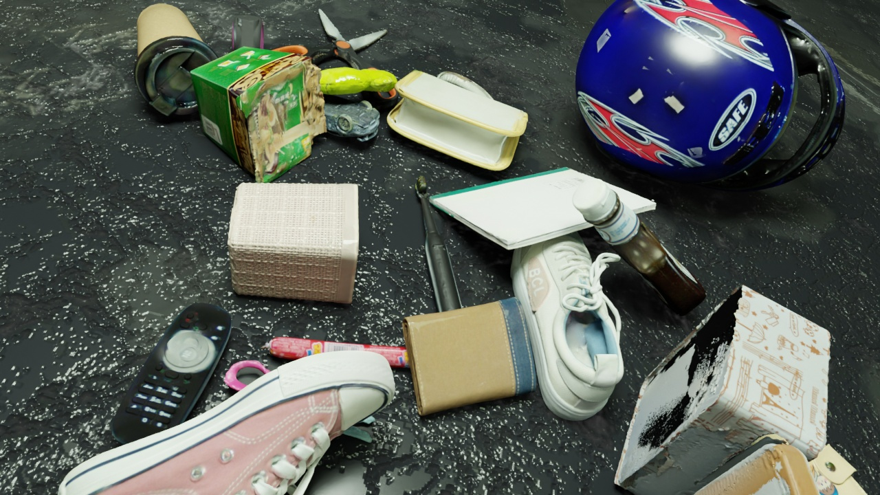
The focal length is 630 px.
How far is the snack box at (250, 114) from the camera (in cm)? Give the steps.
Edge pixels: (260, 48), (260, 182)
Physical size ≈ 14.6 cm
Size in pixels = 182 − 48 = 134 px
Depth = focal length × physical size / size in pixels = 630 × 14.6 / 134 = 68.6 cm
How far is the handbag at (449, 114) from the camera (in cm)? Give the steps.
Edge pixels: (395, 87), (520, 137)
Physical size ≈ 17.2 cm
Size in pixels = √((520 − 395)² + (137 − 87)²) = 135 px
Depth = focal length × physical size / size in pixels = 630 × 17.2 / 135 = 80.3 cm
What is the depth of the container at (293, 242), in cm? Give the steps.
Edge pixels: (227, 242), (358, 242)
Physical size ≈ 12.3 cm
Size in pixels = 358 − 227 = 131 px
Depth = focal length × physical size / size in pixels = 630 × 12.3 / 131 = 59.2 cm
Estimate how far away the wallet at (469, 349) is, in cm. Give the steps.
Edge pixels: (409, 367), (530, 344)
Physical size ≈ 11.1 cm
Size in pixels = √((530 − 409)² + (367 − 344)²) = 123 px
Depth = focal length × physical size / size in pixels = 630 × 11.1 / 123 = 56.9 cm
